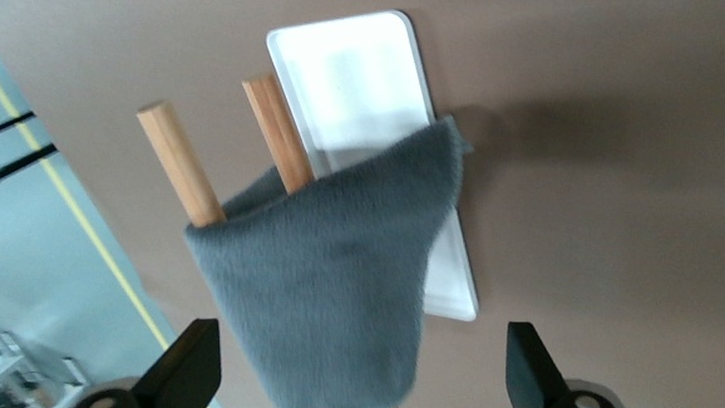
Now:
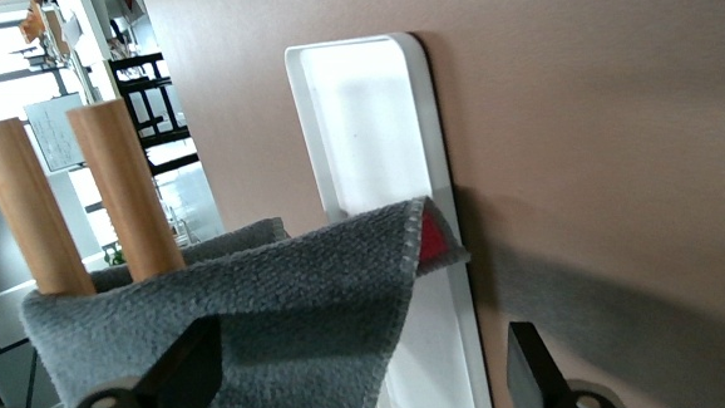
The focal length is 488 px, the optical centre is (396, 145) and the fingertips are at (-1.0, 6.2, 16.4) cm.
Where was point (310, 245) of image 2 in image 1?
[398, 152]
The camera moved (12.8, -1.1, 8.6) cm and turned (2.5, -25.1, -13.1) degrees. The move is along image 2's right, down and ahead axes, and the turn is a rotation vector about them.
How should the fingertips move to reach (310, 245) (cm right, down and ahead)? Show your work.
Match in image 1: (398, 152)
Lens distortion: small
Corrected for the turn = (398, 152) rotated by (-2.5, 25.1, 13.1) degrees = (621, 202)
Shift in x = 621 - 310 = 311 px
Pixels from centre = 621 - 396 = 225 px
Depth = (focal length * move right - pixels from centre * move ahead) / shift = (488 * 12.8 - 225 * 8.6) / 311 = (6246.4 - 1935) / 311 = 4311.4 / 311 = 13.9 cm
Right of the camera = (x - centre x) * depth / focal length = (310 - 396) * 13.9 / 488 = -2.4 cm
Down from the camera = (y - centre y) * depth / focal length = (245 - 145) * 13.9 / 488 = 2.8 cm
Offset = (right, down, depth) - fingertips = (-2.4, 2.8, 13.9) - (-1.0, 6.2, 16.4) = (-1.4, -3.4, -2.5) cm
Between the fingers? no
